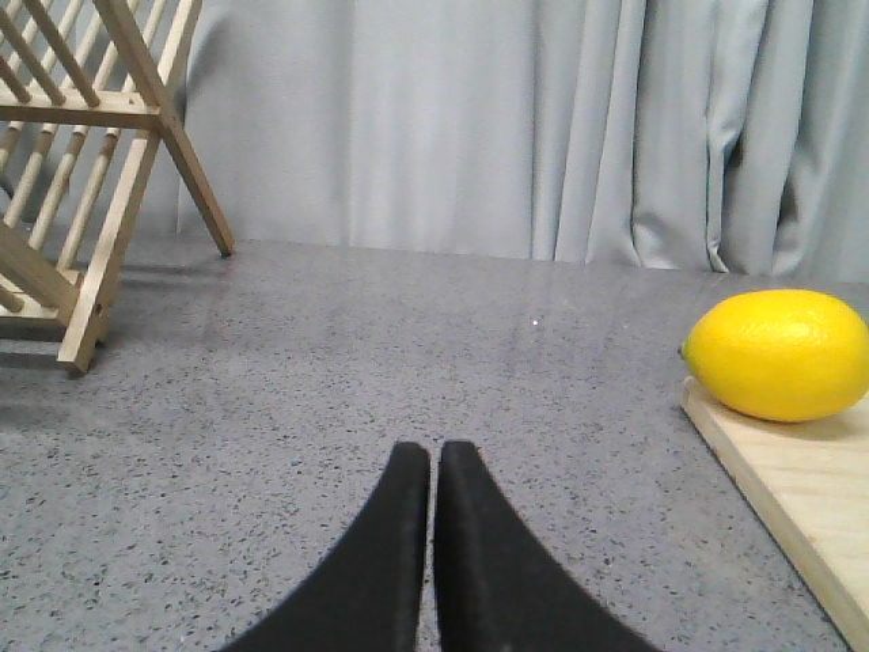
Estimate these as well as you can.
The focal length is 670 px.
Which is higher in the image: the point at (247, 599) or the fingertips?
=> the fingertips
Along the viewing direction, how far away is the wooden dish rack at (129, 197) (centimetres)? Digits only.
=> 43.0
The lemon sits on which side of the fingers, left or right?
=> right
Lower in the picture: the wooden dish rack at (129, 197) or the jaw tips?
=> the jaw tips
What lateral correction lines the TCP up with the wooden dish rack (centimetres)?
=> left: 19.0
